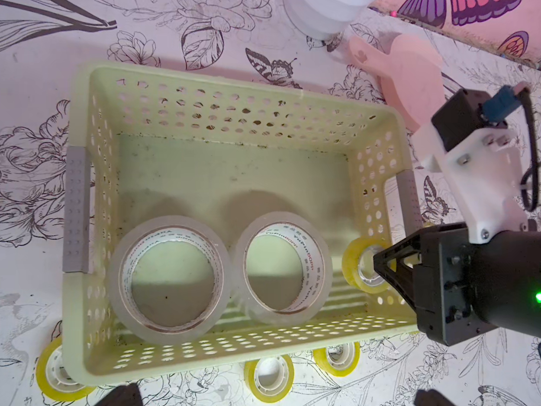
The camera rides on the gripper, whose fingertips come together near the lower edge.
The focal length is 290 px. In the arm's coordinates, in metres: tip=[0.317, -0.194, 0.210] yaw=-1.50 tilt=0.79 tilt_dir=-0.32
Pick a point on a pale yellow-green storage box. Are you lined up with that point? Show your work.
Pale yellow-green storage box: at (220, 151)
Spot straight below the gripper: (218, 359)
Error right in the image ≈ 0.007 m
Error up in the image ≈ 0.191 m
Image right, in the arm's axes = (cos(yaw), sin(yaw)) = (cos(-1.50), sin(-1.50)) = (0.071, -0.997)
Image up, in the arm's axes = (-sin(yaw), cos(yaw)) = (0.997, 0.071)
Move = error right * image right + error up * image up = 0.007 * (0.071, -0.997) + 0.191 * (0.997, 0.071) = (0.191, 0.007) m
Goal = tip + move = (0.317, -0.194) + (0.191, 0.007) = (0.508, -0.187) m
Length of the move = sqrt(0.191^2 + 0.007^2) = 0.191 m
Lined up (within 0.02 m)? 0.191 >= 0.02, so no
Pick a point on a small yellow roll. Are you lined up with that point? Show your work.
Small yellow roll: at (336, 364)
Spot straight below the gripper: (218, 359)
Error right in the image ≈ 0.137 m
Error up in the image ≈ -0.020 m
Image right, in the arm's axes = (cos(yaw), sin(yaw)) = (cos(-1.50), sin(-1.50)) = (0.071, -0.997)
Image up, in the arm's axes = (-sin(yaw), cos(yaw)) = (0.997, 0.071)
Move = error right * image right + error up * image up = 0.137 * (0.071, -0.997) + (-0.020) * (0.997, 0.071) = (-0.010, -0.138) m
Goal = tip + move = (0.317, -0.194) + (-0.010, -0.138) = (0.307, -0.332) m
Length of the move = sqrt((-0.010)^2 + (-0.138)^2) = 0.138 m
Lined up (within 0.02 m)? 0.138 >= 0.02, so no
